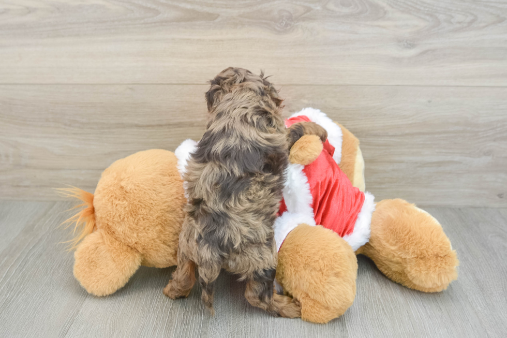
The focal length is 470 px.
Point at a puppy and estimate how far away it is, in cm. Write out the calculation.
Location: (238, 192)
Edge pixels: (213, 312), (248, 72)
Size in the image = sqrt((248 - 213)^2 + (312 - 72)^2) = 243 px
Physical size ≈ 30.5 cm
Depth = focal length * physical size / size in the image = 470 * 30.5 / 243 = 59.0 cm
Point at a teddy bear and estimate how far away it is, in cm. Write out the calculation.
Location: (299, 226)
Edge pixels: (73, 217), (445, 235)
Size in the image = sqrt((445 - 73)^2 + (235 - 217)^2) = 372 px
Physical size ≈ 52.2 cm
Depth = focal length * physical size / size in the image = 470 * 52.2 / 372 = 66.0 cm
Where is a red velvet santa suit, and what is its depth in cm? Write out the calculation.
Location: (324, 192)
Edge pixels: (304, 109), (354, 250)
Size in the image = sqrt((354 - 304)^2 + (250 - 109)^2) = 150 px
Physical size ≈ 21.2 cm
Depth = focal length * physical size / size in the image = 470 * 21.2 / 150 = 66.4 cm
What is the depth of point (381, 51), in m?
0.76
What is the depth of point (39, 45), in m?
0.78
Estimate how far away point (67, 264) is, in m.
0.73
